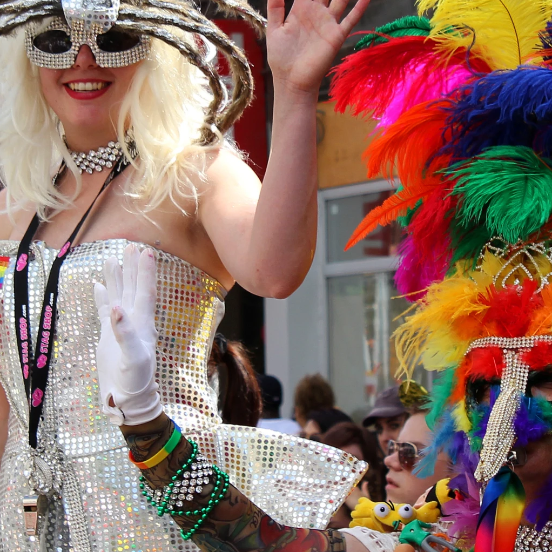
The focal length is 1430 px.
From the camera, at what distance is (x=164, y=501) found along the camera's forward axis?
2023mm

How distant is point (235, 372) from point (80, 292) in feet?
4.44

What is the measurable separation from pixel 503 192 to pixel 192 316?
59cm

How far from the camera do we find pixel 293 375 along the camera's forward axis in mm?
10192

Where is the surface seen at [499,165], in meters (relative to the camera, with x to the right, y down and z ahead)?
(0.39, -0.19, 2.48)

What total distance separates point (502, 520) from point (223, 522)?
634 mm

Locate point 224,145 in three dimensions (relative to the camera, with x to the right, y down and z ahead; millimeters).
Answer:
(-86, -218, 2377)

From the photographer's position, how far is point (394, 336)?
8.85 ft

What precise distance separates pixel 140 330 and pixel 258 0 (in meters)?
8.53

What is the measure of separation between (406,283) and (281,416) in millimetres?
7258

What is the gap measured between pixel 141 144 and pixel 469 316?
2.22ft

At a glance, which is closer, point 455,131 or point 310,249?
point 310,249

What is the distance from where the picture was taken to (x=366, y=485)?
189 inches

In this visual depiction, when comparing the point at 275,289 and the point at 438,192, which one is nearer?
the point at 275,289

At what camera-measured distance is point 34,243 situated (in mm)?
2308

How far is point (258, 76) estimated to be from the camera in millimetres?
9755

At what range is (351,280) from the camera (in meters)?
9.90

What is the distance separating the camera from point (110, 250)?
2195 millimetres

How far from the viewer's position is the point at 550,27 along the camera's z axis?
2.64 m

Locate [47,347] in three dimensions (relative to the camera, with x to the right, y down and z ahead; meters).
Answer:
(-0.35, 0.11, 2.21)

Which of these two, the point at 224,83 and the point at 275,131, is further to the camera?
the point at 224,83
